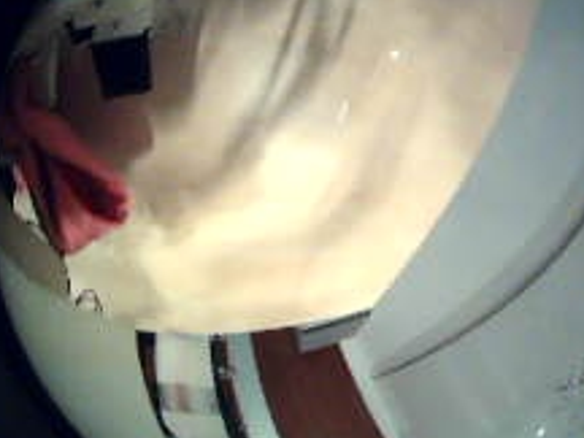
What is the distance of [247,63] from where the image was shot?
0.272 feet

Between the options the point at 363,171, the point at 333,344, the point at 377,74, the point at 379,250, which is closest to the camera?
the point at 377,74

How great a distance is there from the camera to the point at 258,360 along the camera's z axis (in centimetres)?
124.7

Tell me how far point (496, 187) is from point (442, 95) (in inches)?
21.69

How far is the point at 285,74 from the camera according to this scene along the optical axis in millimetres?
89

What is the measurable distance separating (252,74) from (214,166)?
5.6 centimetres

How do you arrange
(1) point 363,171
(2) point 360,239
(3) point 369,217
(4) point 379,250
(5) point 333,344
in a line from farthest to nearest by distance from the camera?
(5) point 333,344 → (4) point 379,250 → (2) point 360,239 → (3) point 369,217 → (1) point 363,171

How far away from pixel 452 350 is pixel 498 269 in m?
0.429

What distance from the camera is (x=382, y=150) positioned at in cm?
12.8

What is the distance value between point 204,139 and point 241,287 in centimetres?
15.6

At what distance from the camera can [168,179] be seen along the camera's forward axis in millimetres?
120

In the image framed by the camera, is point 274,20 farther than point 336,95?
No

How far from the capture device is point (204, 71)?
0.271 feet

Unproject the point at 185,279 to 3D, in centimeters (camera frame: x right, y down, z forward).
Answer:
(-10.4, 5.9, 19.1)

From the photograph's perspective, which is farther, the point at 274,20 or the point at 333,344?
the point at 333,344

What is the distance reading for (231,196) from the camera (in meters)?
0.136

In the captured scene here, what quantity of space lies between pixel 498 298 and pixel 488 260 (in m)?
0.137

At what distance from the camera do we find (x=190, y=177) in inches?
4.79

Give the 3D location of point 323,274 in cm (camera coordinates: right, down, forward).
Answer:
(3.3, 6.3, 22.7)

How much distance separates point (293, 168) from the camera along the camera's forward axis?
12.9 cm

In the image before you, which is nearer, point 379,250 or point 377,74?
point 377,74

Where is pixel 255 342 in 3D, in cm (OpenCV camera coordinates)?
(-29.3, 85.8, 136.5)
